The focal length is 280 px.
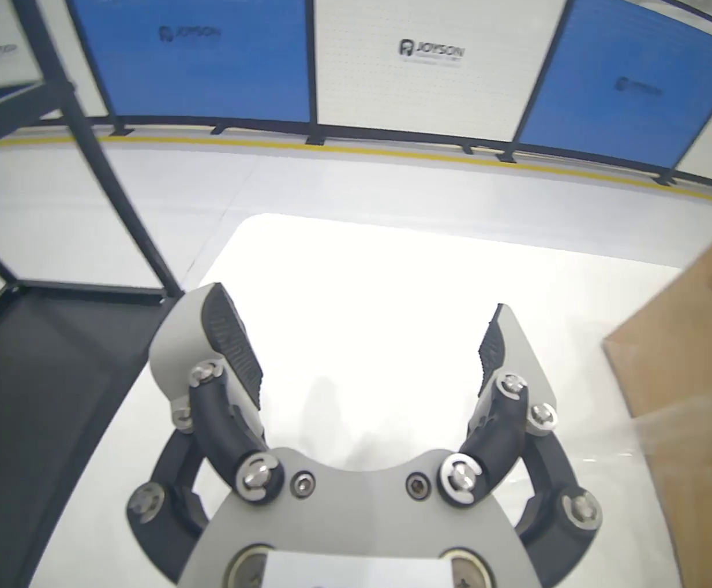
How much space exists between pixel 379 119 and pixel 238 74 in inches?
37.30

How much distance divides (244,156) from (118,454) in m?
1.964

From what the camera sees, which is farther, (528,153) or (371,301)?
(528,153)

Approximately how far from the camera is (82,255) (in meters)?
1.041

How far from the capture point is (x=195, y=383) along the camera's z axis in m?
0.076

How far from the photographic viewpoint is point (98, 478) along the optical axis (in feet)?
0.529

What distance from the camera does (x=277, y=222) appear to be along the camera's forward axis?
0.347 metres

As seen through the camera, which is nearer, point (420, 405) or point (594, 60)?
point (420, 405)

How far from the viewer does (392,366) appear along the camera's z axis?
0.745 feet

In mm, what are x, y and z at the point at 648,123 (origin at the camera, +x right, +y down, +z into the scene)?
(2226, -1295, 1815)

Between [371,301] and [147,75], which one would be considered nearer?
[371,301]

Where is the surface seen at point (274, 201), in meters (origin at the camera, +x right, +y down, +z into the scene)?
(-0.434, -0.494, 1.459)

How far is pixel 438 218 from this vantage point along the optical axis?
1.482m

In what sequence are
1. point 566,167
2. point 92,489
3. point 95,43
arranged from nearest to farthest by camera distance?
point 92,489 → point 95,43 → point 566,167

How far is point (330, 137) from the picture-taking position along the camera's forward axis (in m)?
2.000

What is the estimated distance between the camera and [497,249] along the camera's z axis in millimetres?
336

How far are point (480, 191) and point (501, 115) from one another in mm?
691

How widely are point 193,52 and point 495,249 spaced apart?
6.872 ft

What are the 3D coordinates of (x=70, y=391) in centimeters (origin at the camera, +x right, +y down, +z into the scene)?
(-44.2, 15.1, 40.1)

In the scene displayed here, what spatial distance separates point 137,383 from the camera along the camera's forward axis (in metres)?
0.202

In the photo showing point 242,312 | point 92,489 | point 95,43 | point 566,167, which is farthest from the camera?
point 566,167

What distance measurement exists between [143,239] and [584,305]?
593mm

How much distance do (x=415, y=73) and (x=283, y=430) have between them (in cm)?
220.2
